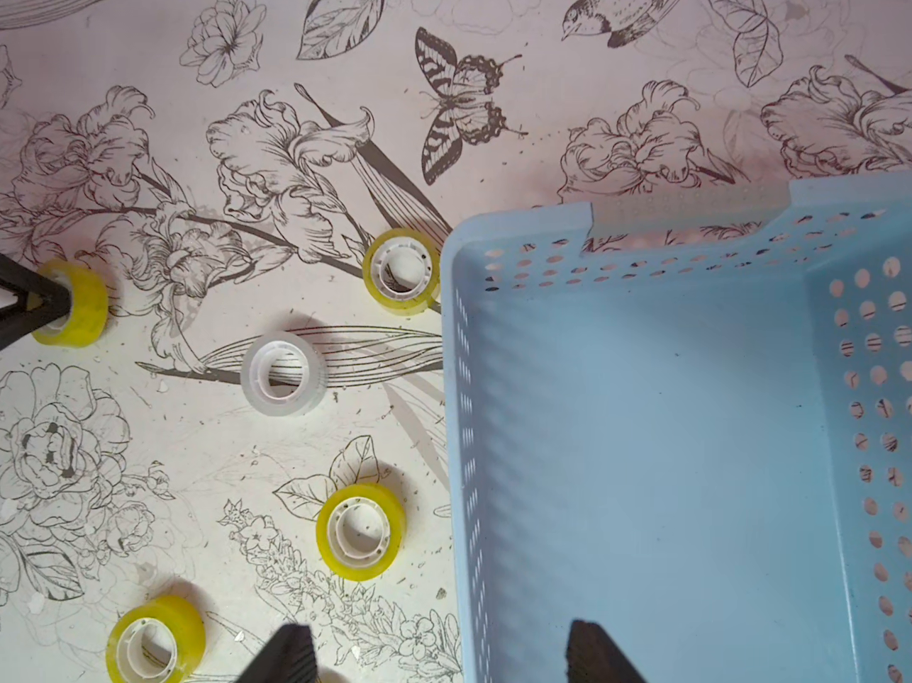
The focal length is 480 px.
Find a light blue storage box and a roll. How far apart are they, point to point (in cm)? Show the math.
Light blue storage box: pixel (732, 462), depth ~ 26.4 cm
Roll: pixel (155, 647), depth ~ 28.6 cm
Gap across the image ~ 34.8 cm
Depth gap = 28.6 - 26.4 = 2.2 cm
Total distance = sqrt(gap across the image**2 + depth gap**2) = sqrt(34.8**2 + 2.2**2) = 34.9 cm
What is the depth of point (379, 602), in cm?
27.6
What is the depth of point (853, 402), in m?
0.243
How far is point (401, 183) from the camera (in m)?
0.298
